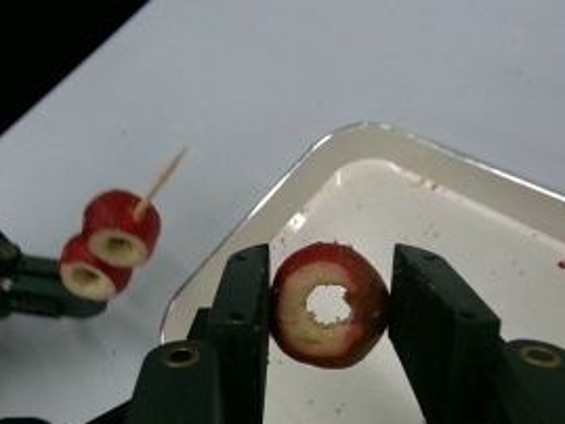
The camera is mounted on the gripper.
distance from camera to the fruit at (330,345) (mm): 84
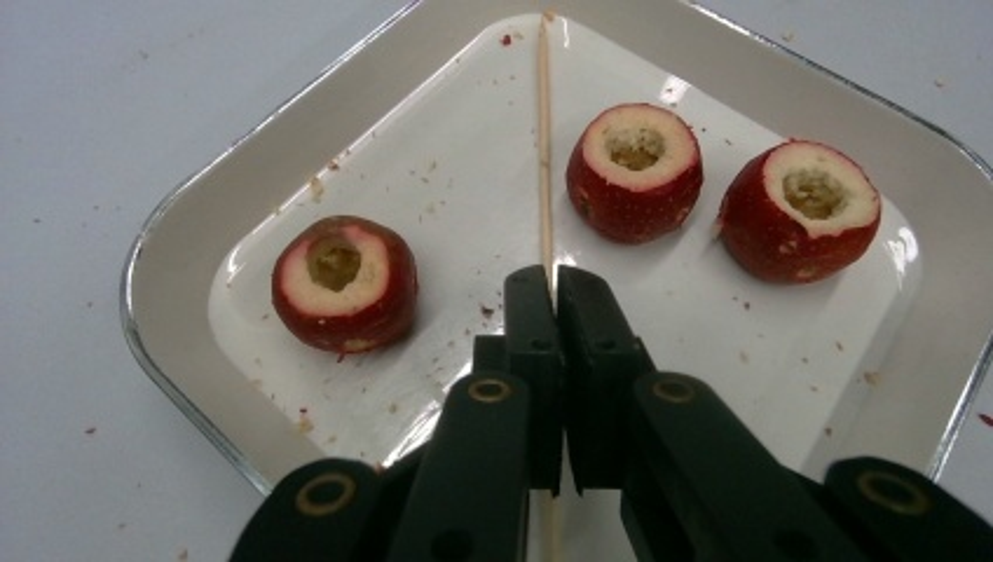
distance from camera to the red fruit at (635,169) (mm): 114
